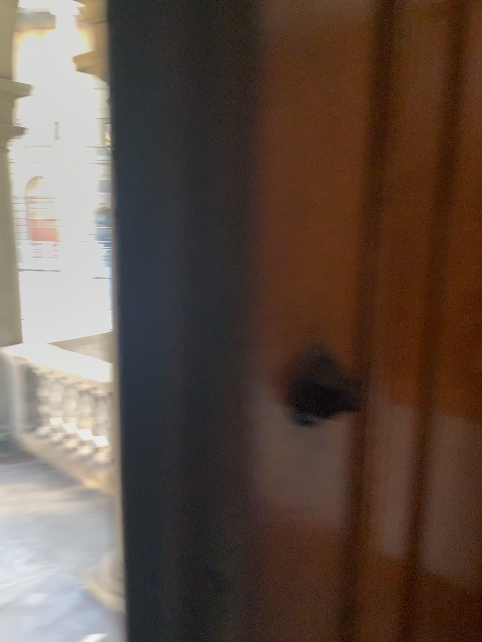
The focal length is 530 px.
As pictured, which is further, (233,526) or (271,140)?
(233,526)

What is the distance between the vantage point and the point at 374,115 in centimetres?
41

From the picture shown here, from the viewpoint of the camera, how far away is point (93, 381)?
4.80 metres

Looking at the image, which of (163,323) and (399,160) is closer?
(163,323)

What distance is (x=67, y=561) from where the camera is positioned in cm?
356

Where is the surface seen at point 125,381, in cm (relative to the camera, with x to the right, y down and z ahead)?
(-7, 4, 35)

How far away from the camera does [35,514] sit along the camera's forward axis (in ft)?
13.5

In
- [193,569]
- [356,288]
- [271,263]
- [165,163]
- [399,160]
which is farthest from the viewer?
[399,160]

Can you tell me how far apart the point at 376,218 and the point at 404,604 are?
1.67ft

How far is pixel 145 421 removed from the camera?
345 millimetres

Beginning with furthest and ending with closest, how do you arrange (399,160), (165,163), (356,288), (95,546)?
(95,546)
(399,160)
(356,288)
(165,163)

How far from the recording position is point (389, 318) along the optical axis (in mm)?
490

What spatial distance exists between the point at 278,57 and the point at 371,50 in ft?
0.38

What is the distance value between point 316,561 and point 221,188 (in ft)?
1.06

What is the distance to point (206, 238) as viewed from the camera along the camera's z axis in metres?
0.33

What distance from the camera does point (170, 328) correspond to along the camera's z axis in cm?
33

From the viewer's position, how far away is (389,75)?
42 centimetres

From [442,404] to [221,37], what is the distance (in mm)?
574

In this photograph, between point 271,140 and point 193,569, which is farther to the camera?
point 193,569

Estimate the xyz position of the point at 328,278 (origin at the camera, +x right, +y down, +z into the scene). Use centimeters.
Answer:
(7, -3, 40)

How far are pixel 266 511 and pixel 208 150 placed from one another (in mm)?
247

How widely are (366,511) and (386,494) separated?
0.41ft

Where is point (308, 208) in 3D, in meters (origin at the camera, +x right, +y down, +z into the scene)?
(0.05, -0.07, 0.37)
